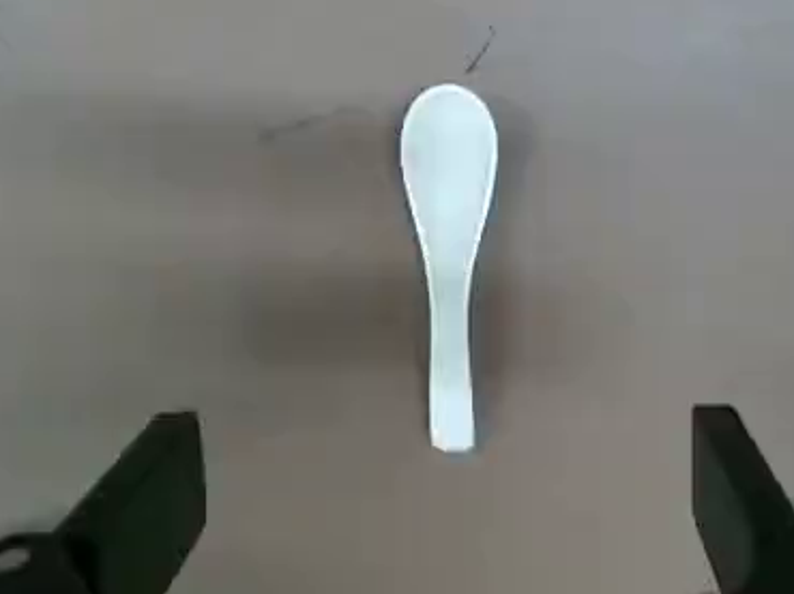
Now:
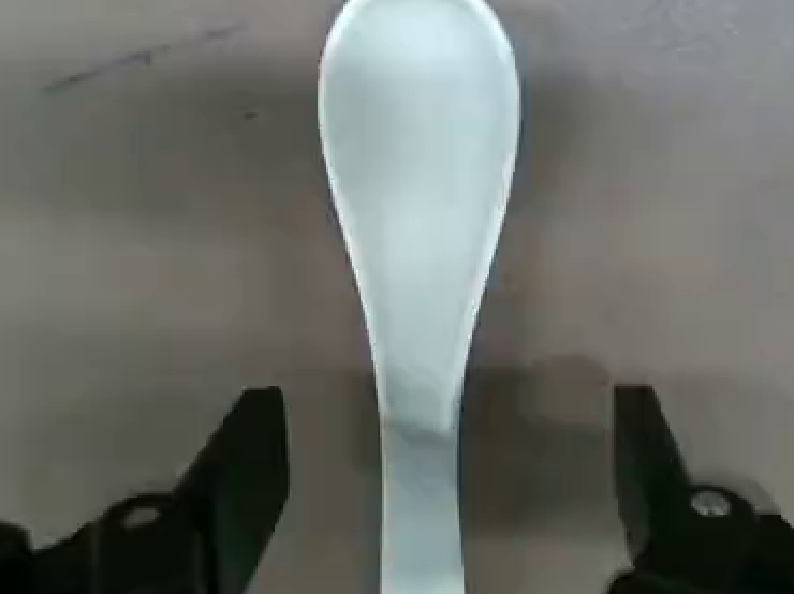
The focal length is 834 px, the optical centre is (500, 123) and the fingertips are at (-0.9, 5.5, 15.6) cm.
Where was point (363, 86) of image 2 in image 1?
[420, 138]
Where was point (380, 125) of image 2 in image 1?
[429, 157]
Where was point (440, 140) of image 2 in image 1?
[459, 164]
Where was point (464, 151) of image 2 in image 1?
[470, 169]
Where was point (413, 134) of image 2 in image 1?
[445, 161]
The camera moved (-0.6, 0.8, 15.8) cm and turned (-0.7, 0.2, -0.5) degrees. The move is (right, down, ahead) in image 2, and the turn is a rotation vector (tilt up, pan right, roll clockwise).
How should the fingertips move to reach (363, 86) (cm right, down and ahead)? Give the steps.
Match in image 1: (420, 138)
Lens distortion: small
Without the rotation = (420, 138) rotated by (0.7, -0.2, 0.5) degrees = (417, 127)
Disparity in x = 417 - 363 = 54 px
Pixels from centre = 417 - 500 = -83 px
Depth = (focal length · move right - pixels from centre · move ahead) / disparity = (834 · (-0.6) - (-83) · 15.8) / 54 = (-500.4 - (-1311.4)) / 54 = 811 / 54 = 15.0 cm
Right of the camera = (x - centre x) · depth / focal length = (363 - 500) · 15.0 / 834 = -2.5 cm
Down from the camera = (y - centre y) · depth / focal length = (86 - 123) · 15.0 / 834 = -0.7 cm
From the fingertips = (right, down, depth) - fingertips = (-2.5, -0.7, 15.0) - (-0.9, 5.5, 15.6) = (-1.6, -6.2, -0.6) cm
Between the fingers? no
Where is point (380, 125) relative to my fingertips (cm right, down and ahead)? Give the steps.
Match in image 1: (429, 157)
Lens distortion: small
Without the rotation = (429, 157) rotated by (0.7, -0.2, 0.5) degrees = (426, 146)
Disparity in x = 426 - 380 = 46 px
Pixels from centre = 426 - 500 = -74 px
Depth = (focal length · move right - pixels from centre · move ahead) / disparity = (834 · (-0.6) - (-74) · 15.8) / 46 = (-500.4 - (-1169.2)) / 46 = 668.8 / 46 = 14.5 cm
Right of the camera = (x - centre x) · depth / focal length = (380 - 500) · 14.5 / 834 = -2.1 cm
Down from the camera = (y - centre y) · depth / focal length = (125 - 123) · 14.5 / 834 = 0.0 cm
From the fingertips = (right, down, depth) - fingertips = (-2.1, 0.0, 14.5) - (-0.9, 5.5, 15.6) = (-1.2, -5.5, -1.1) cm
Between the fingers? no
